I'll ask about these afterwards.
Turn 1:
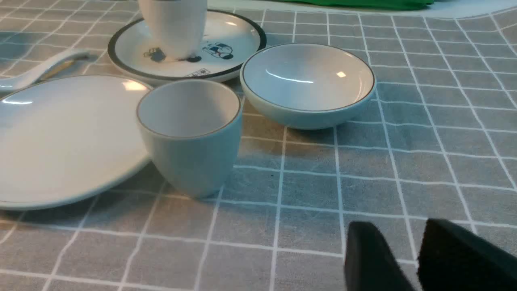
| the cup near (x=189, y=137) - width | 0.066 m. |
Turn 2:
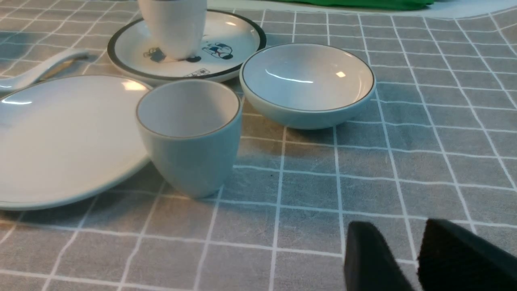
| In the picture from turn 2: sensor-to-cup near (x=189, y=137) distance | 0.229 m. |
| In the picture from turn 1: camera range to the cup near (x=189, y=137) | 0.229 m. |
